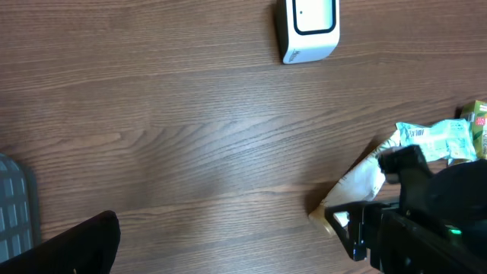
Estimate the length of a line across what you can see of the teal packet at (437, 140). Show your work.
Physical size ≈ 13.5 cm
Endpoints: (401, 143), (471, 139)
Size in the image = sqrt((471 - 401)^2 + (143 - 139)^2) = 70 px
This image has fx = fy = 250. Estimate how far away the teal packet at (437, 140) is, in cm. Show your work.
Depth = focal length * physical size / size in the image = 250 * 13.5 / 70 = 48.2 cm
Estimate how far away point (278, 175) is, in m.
0.42
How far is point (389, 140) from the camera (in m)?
0.45
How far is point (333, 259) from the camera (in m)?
0.43
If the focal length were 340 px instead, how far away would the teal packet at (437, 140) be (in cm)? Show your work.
Depth = focal length * physical size / size in the image = 340 * 13.5 / 70 = 65.6 cm
